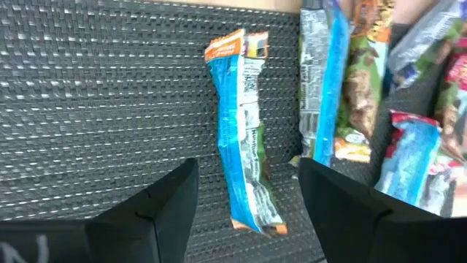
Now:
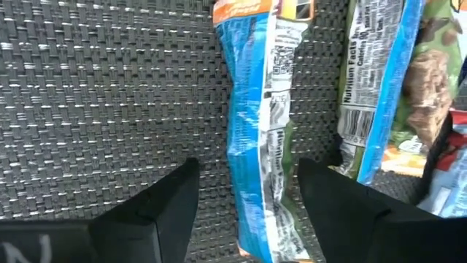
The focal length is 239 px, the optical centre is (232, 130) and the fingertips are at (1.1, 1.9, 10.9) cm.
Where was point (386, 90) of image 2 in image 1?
[325, 99]
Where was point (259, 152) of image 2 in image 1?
[240, 144]
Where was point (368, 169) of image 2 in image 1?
[321, 156]
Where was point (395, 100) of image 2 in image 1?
[334, 105]
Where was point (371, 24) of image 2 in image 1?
[314, 54]
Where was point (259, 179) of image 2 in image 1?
[241, 163]
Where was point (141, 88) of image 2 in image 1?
[158, 105]
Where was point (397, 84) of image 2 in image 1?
[334, 94]
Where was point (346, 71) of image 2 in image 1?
[300, 86]
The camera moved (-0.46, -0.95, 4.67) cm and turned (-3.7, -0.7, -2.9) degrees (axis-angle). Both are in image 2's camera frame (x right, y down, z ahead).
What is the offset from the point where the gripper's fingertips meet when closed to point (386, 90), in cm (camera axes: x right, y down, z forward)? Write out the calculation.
In image 1: (325, 99)
Lens distortion: small
Without the rotation = (325, 99) rotated by (3.7, 0.7, 2.9) degrees = (331, 88)
Disparity in x = 331 - 386 = -55 px
Pixels from centre = 331 - 232 = 99 px
Depth = (focal length × move right - pixels from centre × move ahead) / disparity = (239 × (-0.46) - 99 × 4.67) / (-55) = (-109.94 - 462.33) / (-55) = -572.27 / (-55) = 10.4 cm
Right of the camera = (x - centre x) × depth / focal length = (386 - 232) × 10.4 / 239 = 6.7 cm
Down from the camera = (y - centre y) × depth / focal length = (90 - 130) × 10.4 / 239 = -1.7 cm
Offset = (right, down, depth) - fingertips = (6.7, -1.7, 10.4) - (1.1, 1.9, 10.9) = (5.6, -3.6, -0.5) cm
Between the fingers? no
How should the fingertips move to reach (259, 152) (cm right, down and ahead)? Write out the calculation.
In image 1: (240, 144)
Lens distortion: small
Without the rotation = (240, 144) rotated by (3.7, 0.7, 2.9) degrees = (243, 129)
Disparity in y = 129 - 152 = -23 px
Pixels from centre = 129 - 130 = -1 px
Depth = (focal length × move down - pixels from centre × move ahead) / disparity = (239 × (-0.95) - (-1) × 4.67) / (-23) = (-227.05 - (-4.67)) / (-23) = -222.38 / (-23) = 9.7 cm
Right of the camera = (x - centre x) × depth / focal length = (259 - 232) × 9.7 / 239 = 1.1 cm
Down from the camera = (y - centre y) × depth / focal length = (152 - 130) × 9.7 / 239 = 0.9 cm
Offset = (right, down, depth) - fingertips = (1.1, 0.9, 9.7) - (1.1, 1.9, 10.9) = (0.0, -1.0, -1.2) cm
Between the fingers? maybe
